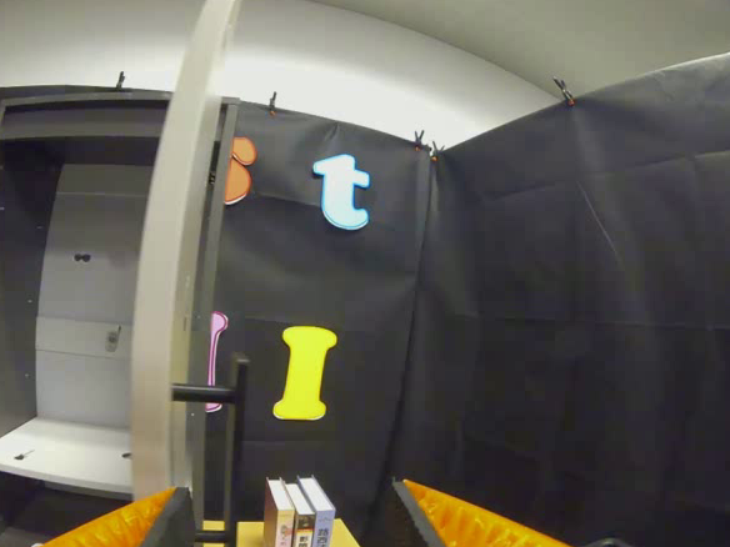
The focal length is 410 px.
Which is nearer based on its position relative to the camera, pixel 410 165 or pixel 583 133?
pixel 583 133

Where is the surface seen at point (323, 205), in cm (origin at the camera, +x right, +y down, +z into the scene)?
(-12.8, -24.7, 125.9)

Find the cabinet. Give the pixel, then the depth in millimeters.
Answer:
(36, 314), 710 millimeters

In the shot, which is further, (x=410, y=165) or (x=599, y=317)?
(x=410, y=165)

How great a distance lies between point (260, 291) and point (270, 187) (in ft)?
1.178

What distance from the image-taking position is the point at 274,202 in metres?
1.166

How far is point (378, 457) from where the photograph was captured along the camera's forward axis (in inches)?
51.15

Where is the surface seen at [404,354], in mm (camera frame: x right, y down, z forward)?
(145, 318, 1387)

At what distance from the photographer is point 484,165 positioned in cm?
126.7

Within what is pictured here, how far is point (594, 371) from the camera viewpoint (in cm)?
80.1

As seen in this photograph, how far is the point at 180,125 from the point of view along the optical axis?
161 millimetres

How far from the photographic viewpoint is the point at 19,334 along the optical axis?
0.625 metres

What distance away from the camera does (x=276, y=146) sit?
3.909 feet

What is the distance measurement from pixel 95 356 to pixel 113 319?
117mm

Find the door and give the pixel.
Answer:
(175, 351)

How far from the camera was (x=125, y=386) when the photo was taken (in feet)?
2.694

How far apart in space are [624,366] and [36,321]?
135.7 centimetres

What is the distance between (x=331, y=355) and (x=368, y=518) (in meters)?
0.778

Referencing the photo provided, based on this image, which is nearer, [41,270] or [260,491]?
[41,270]
